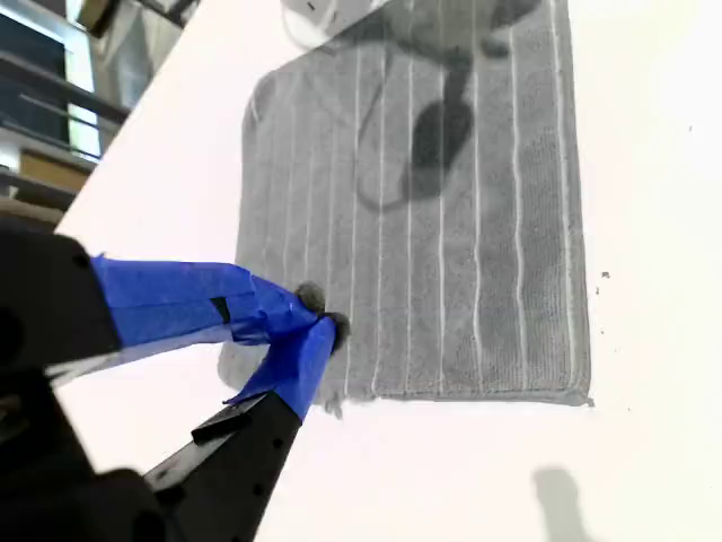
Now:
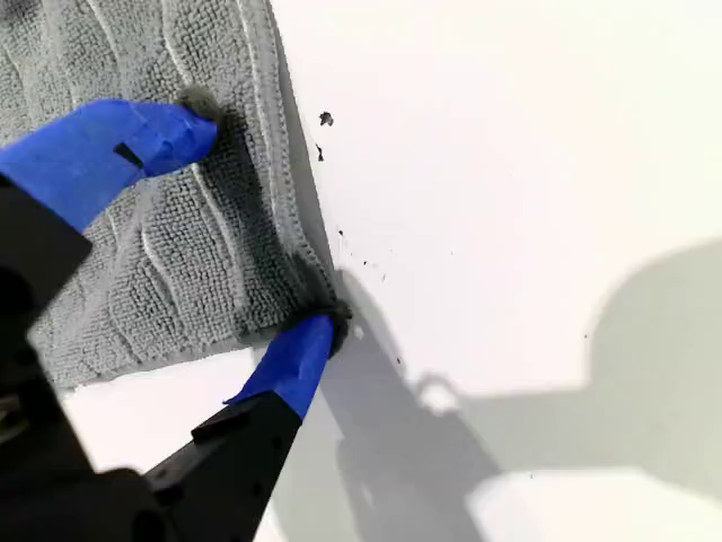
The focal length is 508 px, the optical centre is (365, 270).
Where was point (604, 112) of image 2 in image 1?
out of view
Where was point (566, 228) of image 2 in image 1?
out of view
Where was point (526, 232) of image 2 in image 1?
out of view
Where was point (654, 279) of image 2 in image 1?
out of view
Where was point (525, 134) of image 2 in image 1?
out of view
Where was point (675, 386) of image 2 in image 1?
out of view
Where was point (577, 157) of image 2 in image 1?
out of view
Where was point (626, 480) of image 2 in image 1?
out of view
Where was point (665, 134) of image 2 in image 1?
out of view
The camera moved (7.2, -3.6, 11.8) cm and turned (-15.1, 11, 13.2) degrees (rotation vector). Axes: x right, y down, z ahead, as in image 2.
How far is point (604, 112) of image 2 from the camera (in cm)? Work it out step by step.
Match in image 1: out of view, so can't triangulate
Depth by eye ≈ 10.0 cm
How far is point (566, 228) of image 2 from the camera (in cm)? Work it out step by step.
Match in image 1: out of view, so can't triangulate
Depth by eye ≈ 10.6 cm
